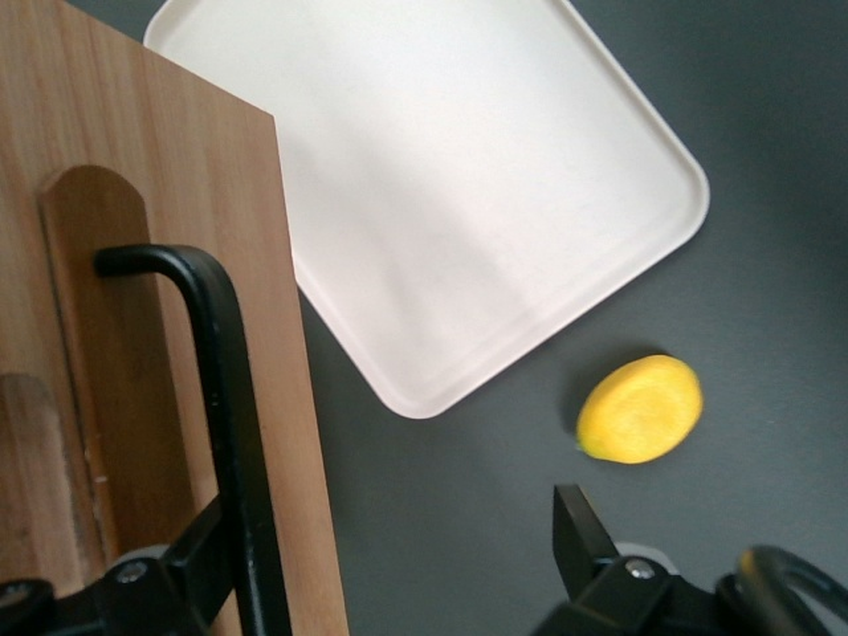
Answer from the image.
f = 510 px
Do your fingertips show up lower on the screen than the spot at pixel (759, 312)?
Yes.
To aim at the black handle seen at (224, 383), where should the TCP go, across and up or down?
The offset is 0.039 m left and 0.042 m up.
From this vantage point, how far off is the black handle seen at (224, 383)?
About 0.122 m from the camera.
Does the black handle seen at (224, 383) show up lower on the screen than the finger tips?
No.
